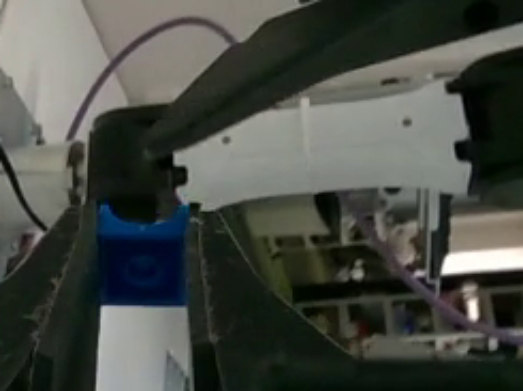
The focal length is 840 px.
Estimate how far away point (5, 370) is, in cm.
7.6
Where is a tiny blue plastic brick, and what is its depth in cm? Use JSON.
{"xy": [141, 257], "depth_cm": 14.4}
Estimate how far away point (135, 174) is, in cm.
57.4
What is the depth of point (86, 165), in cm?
61.4
